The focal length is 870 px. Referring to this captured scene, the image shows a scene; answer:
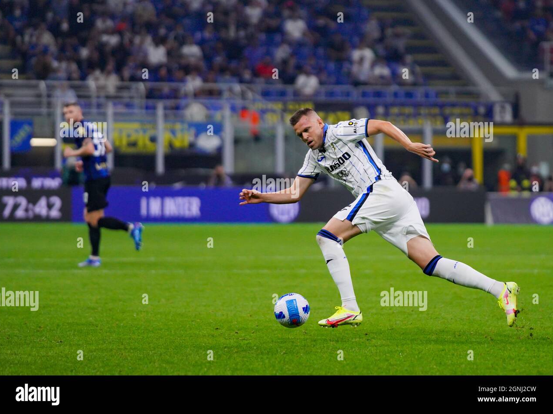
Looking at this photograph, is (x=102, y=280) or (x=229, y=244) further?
(x=229, y=244)

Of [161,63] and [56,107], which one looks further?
[161,63]

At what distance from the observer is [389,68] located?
33003mm

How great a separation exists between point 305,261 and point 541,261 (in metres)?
3.65

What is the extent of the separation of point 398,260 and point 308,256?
60.2 inches

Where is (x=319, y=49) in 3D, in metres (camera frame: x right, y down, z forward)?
(1.62, -6.01, 33.09)

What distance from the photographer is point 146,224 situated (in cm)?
2268

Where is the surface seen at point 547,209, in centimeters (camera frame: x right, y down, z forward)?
(746, 7, 2388)

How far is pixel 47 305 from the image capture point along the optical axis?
350 inches

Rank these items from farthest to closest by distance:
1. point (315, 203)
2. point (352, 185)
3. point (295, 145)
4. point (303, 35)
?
point (303, 35) → point (295, 145) → point (315, 203) → point (352, 185)

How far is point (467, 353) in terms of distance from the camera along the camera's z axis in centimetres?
628

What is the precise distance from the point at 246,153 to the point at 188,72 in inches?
164

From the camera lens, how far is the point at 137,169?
87.1ft

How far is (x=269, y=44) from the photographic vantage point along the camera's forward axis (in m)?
32.3

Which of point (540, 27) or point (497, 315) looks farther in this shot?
point (540, 27)

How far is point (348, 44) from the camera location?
3319cm

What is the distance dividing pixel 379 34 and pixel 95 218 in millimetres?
24182

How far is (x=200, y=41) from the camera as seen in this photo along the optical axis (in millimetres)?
31404

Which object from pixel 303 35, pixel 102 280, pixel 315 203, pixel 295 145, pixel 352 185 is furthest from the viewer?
pixel 303 35

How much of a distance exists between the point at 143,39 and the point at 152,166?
588 centimetres

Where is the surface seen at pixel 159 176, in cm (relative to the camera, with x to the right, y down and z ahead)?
(-339, -90, 2512)

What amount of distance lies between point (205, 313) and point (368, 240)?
10548mm

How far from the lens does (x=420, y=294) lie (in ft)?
32.0
